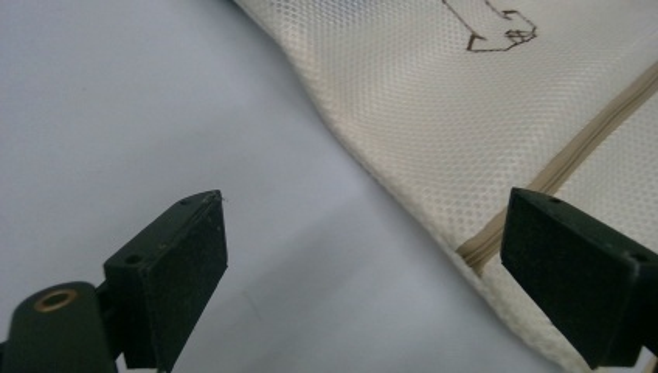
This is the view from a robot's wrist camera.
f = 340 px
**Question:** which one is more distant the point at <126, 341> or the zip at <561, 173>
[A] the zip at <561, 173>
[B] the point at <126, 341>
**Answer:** [A] the zip at <561, 173>

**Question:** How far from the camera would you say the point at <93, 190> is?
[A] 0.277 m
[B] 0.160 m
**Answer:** [B] 0.160 m

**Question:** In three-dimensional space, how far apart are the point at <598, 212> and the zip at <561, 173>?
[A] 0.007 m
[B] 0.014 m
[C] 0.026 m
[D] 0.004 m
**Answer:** [C] 0.026 m

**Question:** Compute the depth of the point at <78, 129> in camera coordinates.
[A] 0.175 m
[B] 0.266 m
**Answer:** [A] 0.175 m

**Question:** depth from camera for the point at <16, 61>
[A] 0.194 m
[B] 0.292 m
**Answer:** [A] 0.194 m

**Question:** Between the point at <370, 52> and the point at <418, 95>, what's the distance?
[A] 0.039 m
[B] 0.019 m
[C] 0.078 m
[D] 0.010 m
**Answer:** [A] 0.039 m

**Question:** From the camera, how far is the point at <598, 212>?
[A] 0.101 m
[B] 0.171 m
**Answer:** [B] 0.171 m

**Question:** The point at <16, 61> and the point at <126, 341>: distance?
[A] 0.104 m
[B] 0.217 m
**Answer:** [B] 0.217 m

